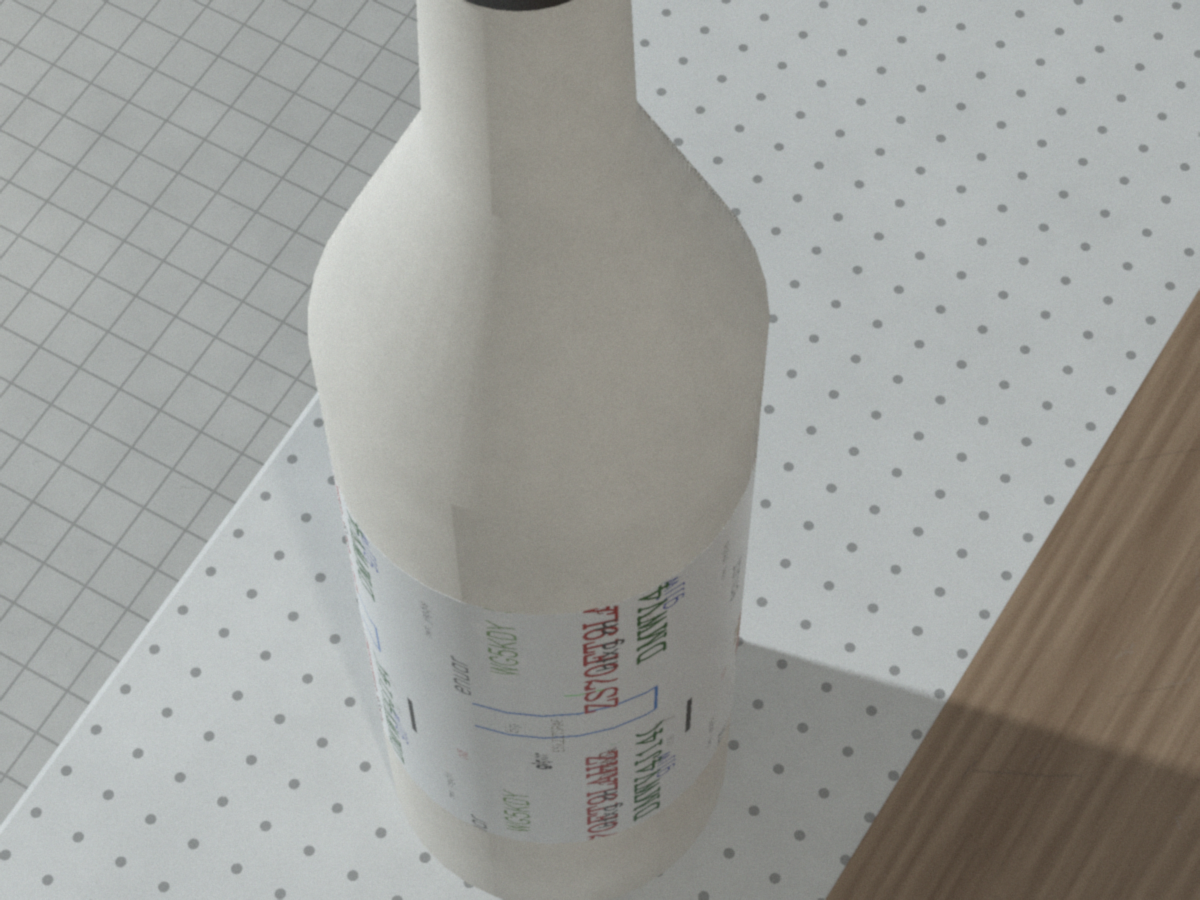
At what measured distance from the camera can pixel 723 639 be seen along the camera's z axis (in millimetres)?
505

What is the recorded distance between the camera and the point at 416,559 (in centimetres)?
44.5

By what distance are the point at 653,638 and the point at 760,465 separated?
0.553ft

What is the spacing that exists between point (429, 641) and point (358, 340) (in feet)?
0.254

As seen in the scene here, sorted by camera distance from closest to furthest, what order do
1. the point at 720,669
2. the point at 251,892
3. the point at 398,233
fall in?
the point at 398,233 → the point at 720,669 → the point at 251,892

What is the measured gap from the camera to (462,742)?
509 millimetres

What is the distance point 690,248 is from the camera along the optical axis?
407mm

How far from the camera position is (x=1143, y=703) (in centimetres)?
60.3

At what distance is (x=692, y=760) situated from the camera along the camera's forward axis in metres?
0.540

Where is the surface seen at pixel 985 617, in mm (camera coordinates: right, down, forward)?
(89, 39, 614)

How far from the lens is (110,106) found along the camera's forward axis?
1.642m

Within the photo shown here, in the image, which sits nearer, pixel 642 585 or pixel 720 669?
pixel 642 585

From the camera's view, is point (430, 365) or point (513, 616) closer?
point (430, 365)

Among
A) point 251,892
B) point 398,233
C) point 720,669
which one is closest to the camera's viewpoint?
point 398,233

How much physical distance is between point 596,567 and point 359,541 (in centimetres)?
5.0

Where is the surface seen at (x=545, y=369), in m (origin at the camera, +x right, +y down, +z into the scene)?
(-0.008, -0.012, 0.400)

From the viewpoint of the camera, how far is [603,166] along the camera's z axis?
380 mm

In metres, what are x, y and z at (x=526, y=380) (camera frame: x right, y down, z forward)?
(-0.011, -0.011, 0.402)

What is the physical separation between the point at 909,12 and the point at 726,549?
0.897 ft

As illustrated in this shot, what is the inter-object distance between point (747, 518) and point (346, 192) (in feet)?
3.804

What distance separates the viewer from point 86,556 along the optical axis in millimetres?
1493

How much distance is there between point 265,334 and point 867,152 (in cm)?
92.4
